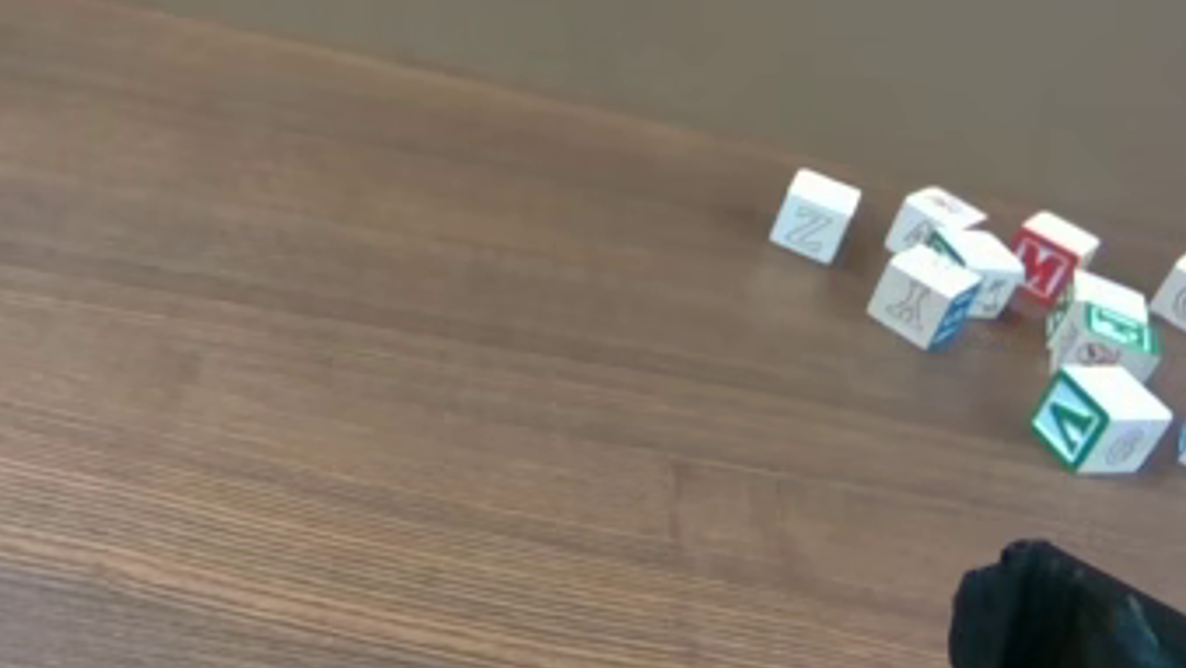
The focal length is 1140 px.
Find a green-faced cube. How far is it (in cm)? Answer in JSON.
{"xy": [1100, 421], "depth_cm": 41.7}
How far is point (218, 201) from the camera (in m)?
0.47
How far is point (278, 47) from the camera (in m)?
0.62
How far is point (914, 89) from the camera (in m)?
0.62
